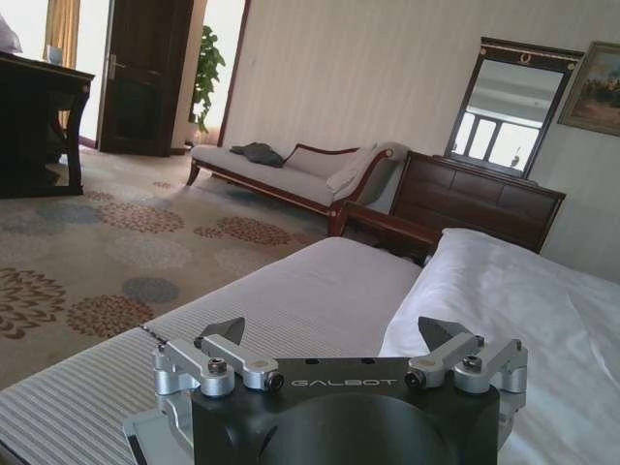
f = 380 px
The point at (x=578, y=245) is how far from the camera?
308.6 cm
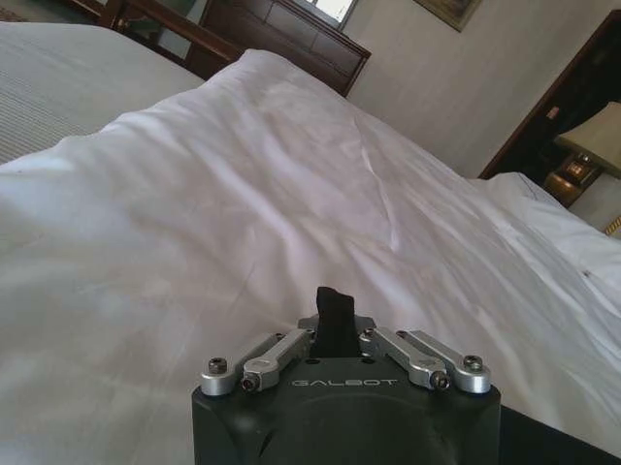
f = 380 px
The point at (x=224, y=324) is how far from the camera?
18.2 cm
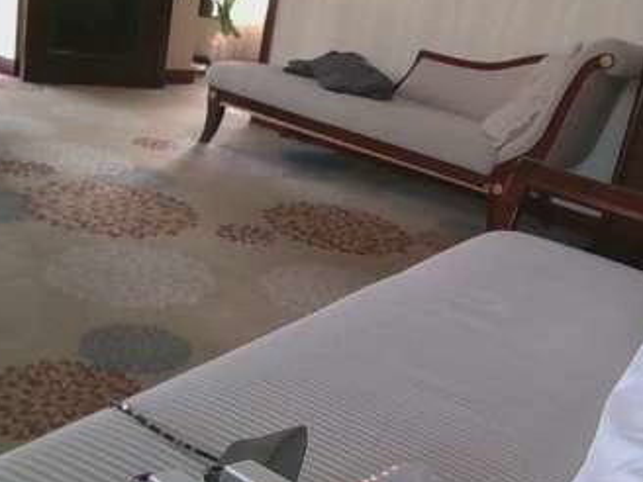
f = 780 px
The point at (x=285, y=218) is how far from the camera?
289.5 cm
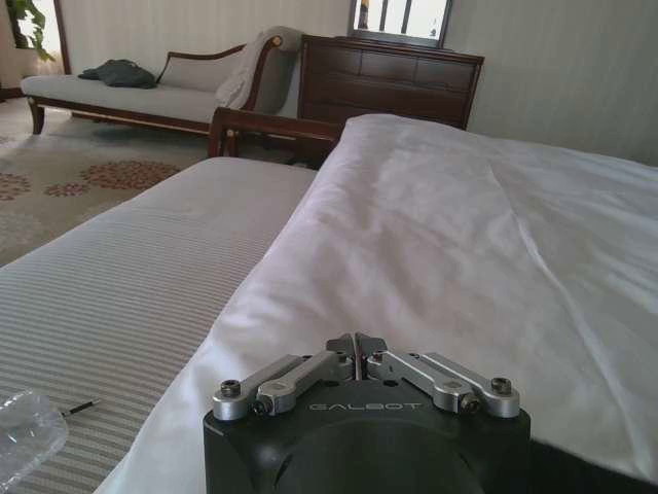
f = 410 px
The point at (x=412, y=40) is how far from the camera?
289.0 cm
